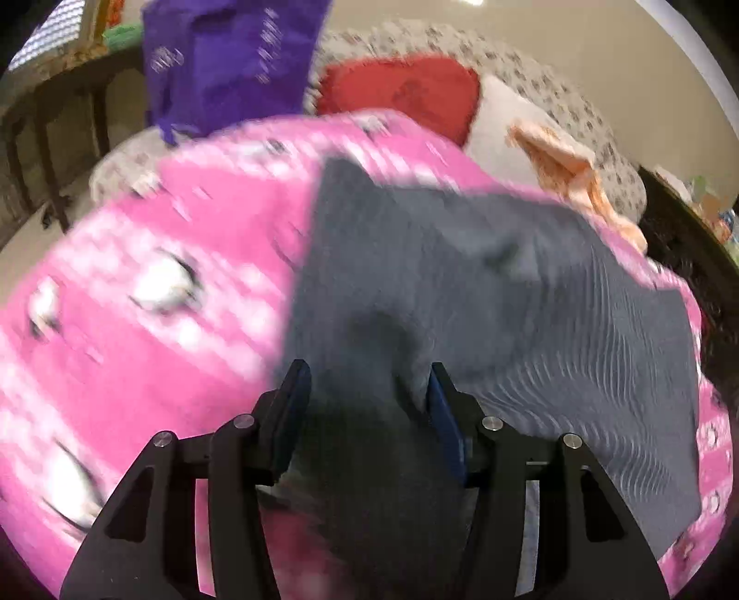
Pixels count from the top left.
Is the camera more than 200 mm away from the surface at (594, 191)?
yep
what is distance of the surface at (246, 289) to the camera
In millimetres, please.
151 mm
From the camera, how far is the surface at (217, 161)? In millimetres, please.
199 mm
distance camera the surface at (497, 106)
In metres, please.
0.54 m
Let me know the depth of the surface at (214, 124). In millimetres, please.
337 mm
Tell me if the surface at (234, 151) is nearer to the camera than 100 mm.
nope
